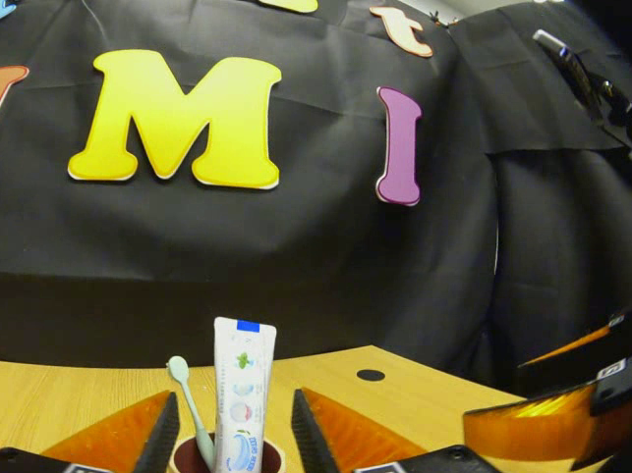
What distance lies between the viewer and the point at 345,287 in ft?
1.903

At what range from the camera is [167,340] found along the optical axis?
0.390m

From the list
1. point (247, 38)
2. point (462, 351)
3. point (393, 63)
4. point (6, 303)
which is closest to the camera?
point (6, 303)

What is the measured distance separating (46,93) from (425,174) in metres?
0.770

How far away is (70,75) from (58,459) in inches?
23.04

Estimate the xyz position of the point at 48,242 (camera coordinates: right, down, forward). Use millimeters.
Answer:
(-349, -1, 306)

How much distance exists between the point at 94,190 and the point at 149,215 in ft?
0.302

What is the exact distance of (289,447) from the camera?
0.247 m

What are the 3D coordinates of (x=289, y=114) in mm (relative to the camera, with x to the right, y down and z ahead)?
(-37, -254, 536)

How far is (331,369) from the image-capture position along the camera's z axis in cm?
46.9

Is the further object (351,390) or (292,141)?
(292,141)

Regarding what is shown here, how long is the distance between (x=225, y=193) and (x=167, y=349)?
283 mm

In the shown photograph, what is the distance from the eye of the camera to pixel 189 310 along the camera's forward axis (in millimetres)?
412

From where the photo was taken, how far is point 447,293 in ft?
2.426

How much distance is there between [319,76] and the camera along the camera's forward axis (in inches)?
23.36

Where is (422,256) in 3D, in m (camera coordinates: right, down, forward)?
(0.246, 0.046, 0.695)

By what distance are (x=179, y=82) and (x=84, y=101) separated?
0.161m

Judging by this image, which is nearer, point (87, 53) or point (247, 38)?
point (87, 53)

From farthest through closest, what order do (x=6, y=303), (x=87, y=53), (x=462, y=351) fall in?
(x=462, y=351) → (x=87, y=53) → (x=6, y=303)

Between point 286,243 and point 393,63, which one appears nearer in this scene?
point 286,243

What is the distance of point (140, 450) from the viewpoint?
0.233 ft

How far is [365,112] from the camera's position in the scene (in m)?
0.634

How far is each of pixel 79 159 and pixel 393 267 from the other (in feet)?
2.016
